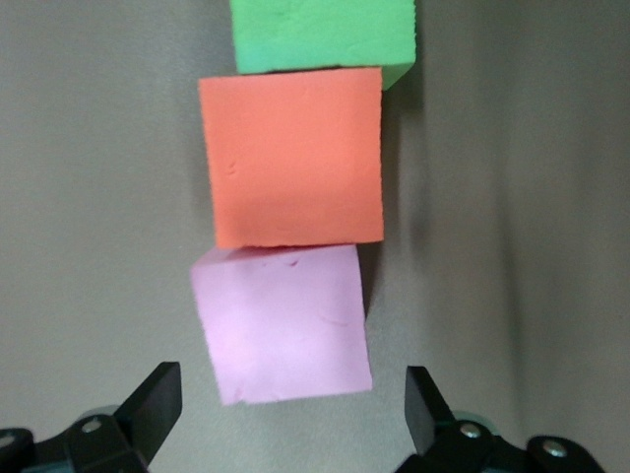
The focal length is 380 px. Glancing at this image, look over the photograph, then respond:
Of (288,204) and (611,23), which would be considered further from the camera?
(611,23)

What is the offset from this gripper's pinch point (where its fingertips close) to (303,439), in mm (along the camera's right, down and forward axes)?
(2, 55, 60)

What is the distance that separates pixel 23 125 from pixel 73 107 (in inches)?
1.02

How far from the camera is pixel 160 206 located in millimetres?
190

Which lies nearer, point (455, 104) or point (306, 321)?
point (306, 321)

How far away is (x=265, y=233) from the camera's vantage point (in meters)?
0.137

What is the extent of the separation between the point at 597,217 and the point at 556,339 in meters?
0.070

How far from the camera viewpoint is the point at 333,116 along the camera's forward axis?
0.127 metres

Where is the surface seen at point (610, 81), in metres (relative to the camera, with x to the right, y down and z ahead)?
(0.140, -0.076, 0.181)

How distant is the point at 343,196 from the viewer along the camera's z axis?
0.134 metres

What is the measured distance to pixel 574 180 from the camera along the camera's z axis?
0.628 feet

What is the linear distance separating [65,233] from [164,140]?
7.1cm

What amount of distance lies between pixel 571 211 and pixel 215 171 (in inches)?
7.01

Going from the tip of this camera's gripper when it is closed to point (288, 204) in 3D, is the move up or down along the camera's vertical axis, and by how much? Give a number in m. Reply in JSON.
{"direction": "up", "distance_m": 0.075}

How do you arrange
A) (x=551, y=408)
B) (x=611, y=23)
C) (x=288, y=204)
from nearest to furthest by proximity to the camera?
(x=288, y=204)
(x=611, y=23)
(x=551, y=408)

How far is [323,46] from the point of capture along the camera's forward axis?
12.4 cm

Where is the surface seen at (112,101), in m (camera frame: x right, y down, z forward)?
(-0.097, -0.066, 0.178)

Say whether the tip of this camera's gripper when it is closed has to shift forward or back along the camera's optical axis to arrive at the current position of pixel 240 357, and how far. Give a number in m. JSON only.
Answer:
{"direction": "back", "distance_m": 0.021}

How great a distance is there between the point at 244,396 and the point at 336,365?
3.8 cm

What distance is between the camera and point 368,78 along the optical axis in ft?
0.410

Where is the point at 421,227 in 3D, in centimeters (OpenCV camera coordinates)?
(5.3, -0.7, 19.4)

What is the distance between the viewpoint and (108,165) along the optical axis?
0.185 m

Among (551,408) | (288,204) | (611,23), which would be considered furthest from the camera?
(551,408)

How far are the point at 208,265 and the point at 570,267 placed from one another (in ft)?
0.611

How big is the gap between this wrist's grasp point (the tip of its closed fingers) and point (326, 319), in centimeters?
4.4

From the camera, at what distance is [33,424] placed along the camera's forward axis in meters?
0.218
